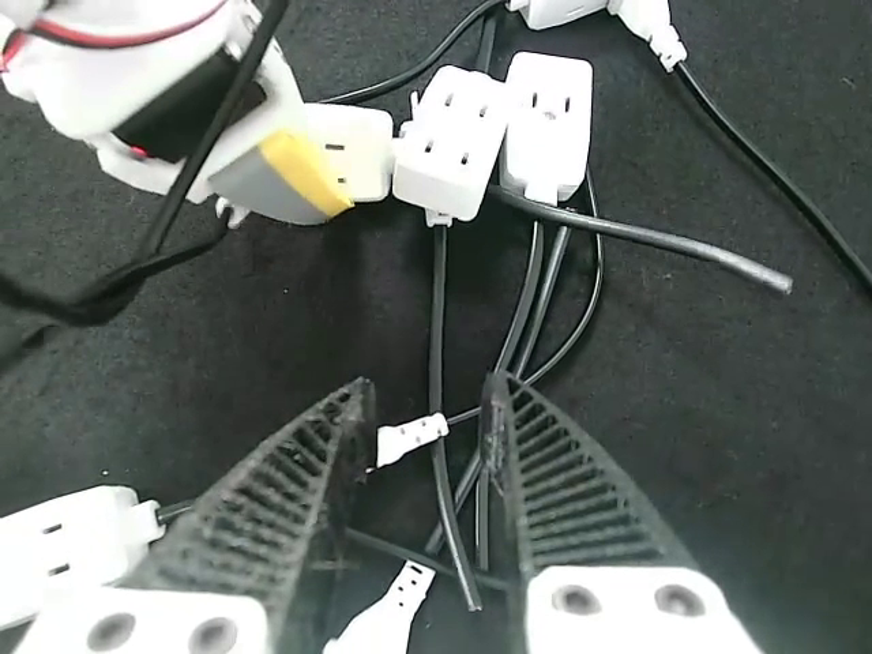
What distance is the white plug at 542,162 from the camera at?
About 21.1 cm
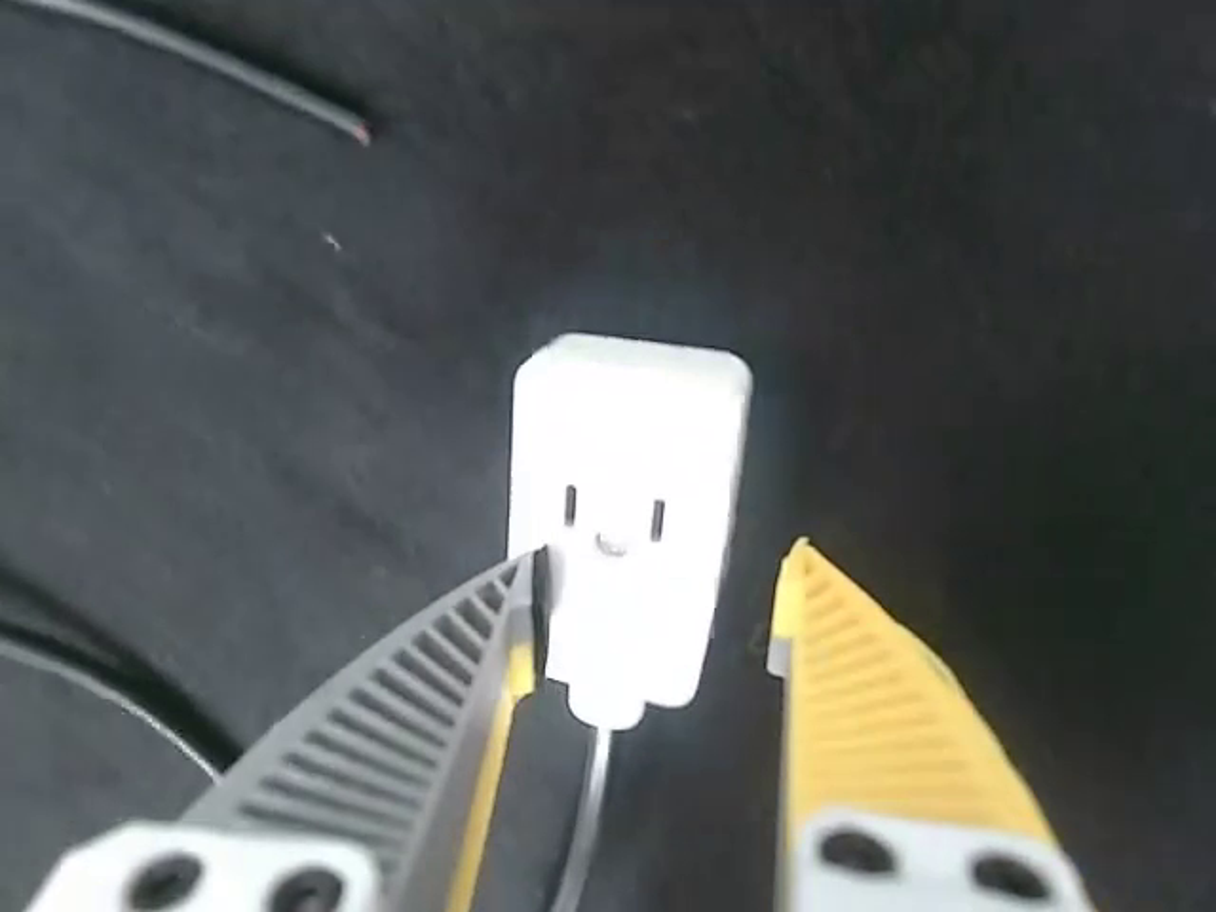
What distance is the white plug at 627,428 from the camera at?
About 11.4 cm
